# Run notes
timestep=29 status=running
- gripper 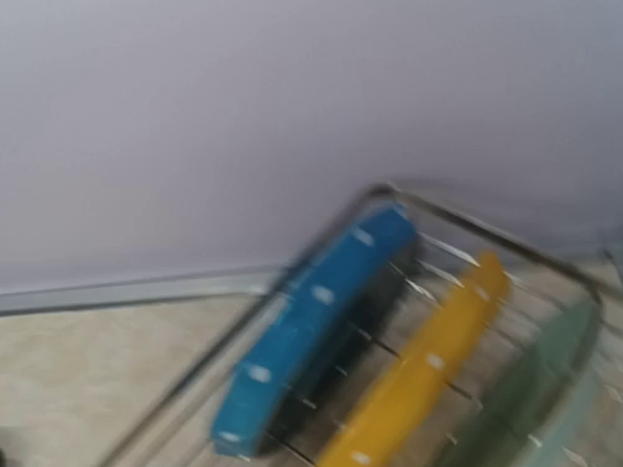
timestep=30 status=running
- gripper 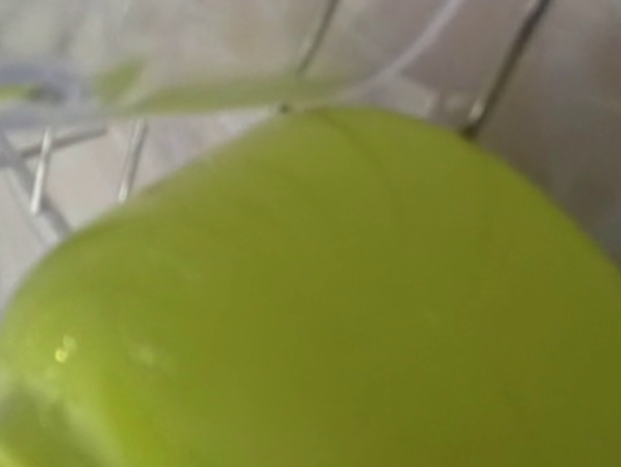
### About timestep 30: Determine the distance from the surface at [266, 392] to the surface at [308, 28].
9.1 centimeters.

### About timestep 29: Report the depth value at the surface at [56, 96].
44.2 centimeters.

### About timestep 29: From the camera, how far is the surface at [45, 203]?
52.5 centimeters.

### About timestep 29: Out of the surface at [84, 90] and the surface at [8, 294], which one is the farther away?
The surface at [8, 294].

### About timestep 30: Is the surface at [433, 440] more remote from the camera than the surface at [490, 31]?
No.

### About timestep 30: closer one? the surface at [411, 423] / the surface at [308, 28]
The surface at [411, 423].

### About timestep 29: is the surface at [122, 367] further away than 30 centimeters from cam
Yes.

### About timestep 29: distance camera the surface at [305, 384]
34.7 centimeters.

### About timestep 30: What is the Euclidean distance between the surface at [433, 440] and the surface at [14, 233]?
24.2 centimeters.

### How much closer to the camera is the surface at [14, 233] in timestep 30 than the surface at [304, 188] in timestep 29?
22.9 centimeters.

